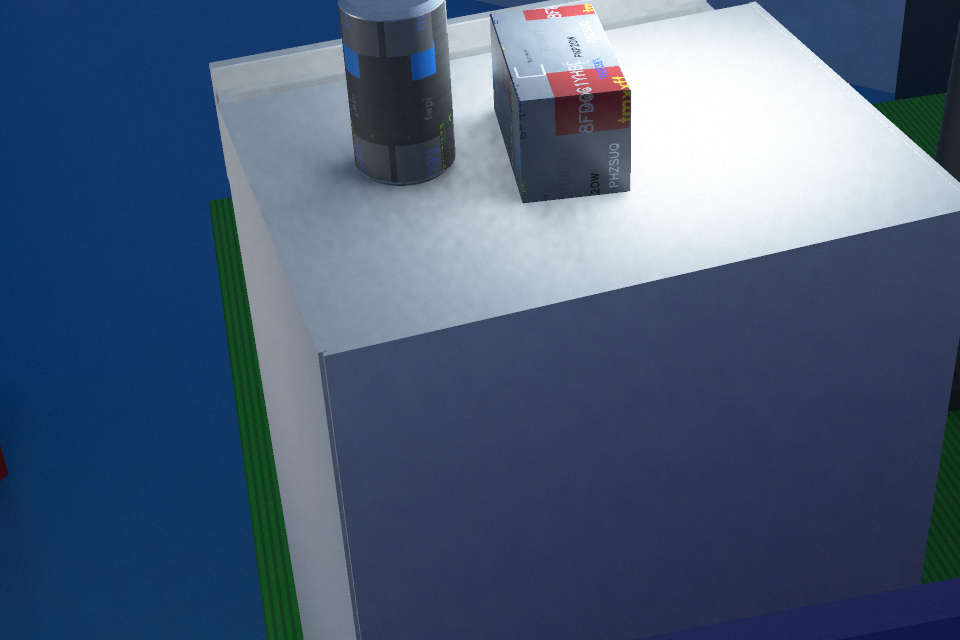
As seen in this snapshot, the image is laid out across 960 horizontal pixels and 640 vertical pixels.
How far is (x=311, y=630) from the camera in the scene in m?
1.348

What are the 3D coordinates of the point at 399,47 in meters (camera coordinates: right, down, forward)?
(-0.049, -0.165, 0.969)

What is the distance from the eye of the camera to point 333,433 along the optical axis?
923 mm

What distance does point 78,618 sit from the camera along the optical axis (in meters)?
2.398

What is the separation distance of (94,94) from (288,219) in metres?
2.915

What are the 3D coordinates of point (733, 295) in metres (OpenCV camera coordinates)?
(0.151, -0.015, 0.957)

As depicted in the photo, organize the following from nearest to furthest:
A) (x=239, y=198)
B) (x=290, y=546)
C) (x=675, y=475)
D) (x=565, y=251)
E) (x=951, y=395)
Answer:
(x=565, y=251) → (x=675, y=475) → (x=239, y=198) → (x=290, y=546) → (x=951, y=395)

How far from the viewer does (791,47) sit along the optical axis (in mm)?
1162

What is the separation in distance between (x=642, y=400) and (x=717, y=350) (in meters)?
0.055

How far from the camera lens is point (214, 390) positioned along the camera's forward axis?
283.2 cm

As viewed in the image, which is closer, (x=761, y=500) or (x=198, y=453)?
(x=761, y=500)

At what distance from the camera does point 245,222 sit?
3.681 feet

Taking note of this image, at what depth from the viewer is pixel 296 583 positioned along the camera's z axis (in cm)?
139.2

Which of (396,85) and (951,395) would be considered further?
(951,395)

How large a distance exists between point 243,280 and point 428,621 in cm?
97.1

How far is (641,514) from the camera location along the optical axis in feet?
3.401

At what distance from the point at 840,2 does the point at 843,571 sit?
8.597 ft
